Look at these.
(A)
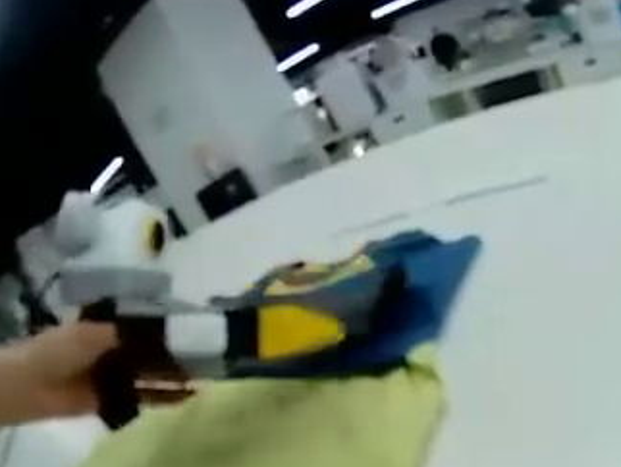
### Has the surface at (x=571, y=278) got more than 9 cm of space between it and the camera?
Yes.

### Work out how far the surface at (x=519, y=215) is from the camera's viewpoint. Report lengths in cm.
32.6

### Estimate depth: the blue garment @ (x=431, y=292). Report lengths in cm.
27.1

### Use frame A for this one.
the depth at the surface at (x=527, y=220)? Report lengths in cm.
30.9

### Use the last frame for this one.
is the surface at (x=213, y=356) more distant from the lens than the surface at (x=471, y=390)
Yes.

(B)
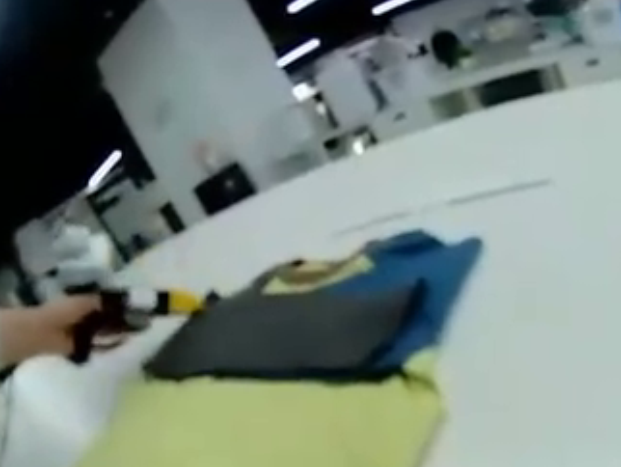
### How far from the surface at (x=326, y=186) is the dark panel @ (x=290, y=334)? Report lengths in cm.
59.9

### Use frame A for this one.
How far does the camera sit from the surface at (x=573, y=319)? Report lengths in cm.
18.2

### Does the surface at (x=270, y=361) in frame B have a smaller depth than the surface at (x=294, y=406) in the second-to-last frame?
No.

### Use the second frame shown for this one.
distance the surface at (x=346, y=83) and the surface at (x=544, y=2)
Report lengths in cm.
425.2

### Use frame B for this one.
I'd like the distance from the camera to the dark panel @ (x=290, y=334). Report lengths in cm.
31.5

